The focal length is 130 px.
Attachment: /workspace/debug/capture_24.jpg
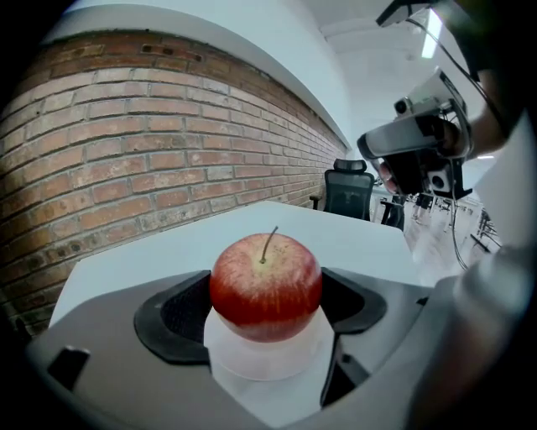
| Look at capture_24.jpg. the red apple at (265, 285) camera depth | 7 cm |
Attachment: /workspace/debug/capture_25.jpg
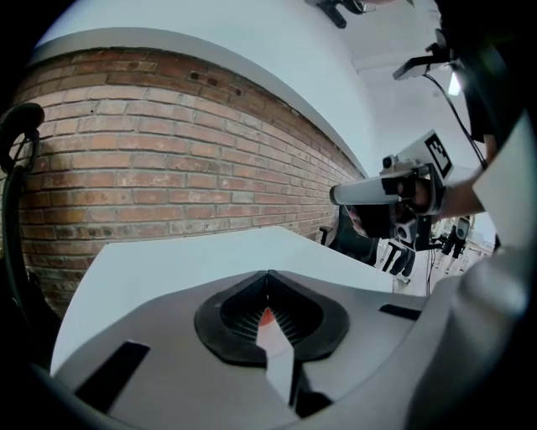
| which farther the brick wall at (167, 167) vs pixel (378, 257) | Pixel (378, 257) |
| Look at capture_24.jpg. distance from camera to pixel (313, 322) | 12 cm |
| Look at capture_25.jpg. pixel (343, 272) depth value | 33 cm |
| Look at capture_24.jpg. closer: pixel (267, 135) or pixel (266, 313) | Pixel (266, 313) |
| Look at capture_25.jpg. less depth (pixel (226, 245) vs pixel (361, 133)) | Pixel (226, 245) |
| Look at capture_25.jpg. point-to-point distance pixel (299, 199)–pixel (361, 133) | 134 cm |
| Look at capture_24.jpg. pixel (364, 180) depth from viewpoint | 105 cm |
